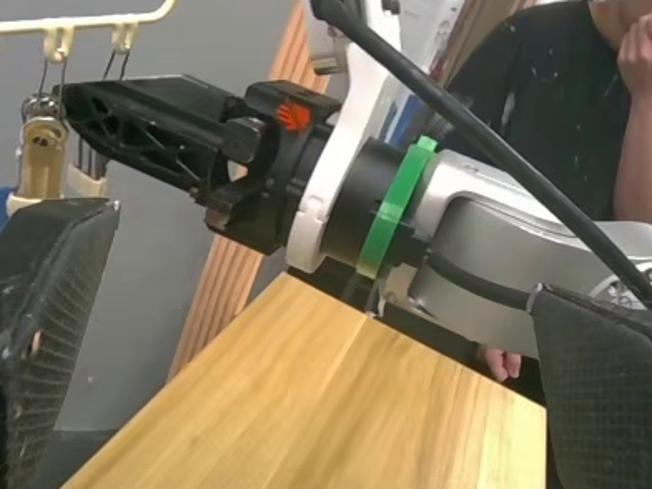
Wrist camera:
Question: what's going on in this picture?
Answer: a robot arm with a black gripper reaches over toward clips on a hanging rack, with a wooden surface below and someone in dark clothes behind it.

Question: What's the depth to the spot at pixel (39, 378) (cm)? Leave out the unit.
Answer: 6.6

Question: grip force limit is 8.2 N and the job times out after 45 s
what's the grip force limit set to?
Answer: the grip force limit is 8.2 N.

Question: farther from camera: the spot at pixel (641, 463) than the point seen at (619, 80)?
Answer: no

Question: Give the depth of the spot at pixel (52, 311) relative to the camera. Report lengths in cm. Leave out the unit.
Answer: 6.8

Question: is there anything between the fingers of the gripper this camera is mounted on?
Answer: no, nothing held

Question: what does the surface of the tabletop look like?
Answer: it has a light wood grain with streaks running along the boards.

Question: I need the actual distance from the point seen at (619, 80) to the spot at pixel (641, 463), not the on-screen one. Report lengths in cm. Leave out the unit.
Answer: 93.9

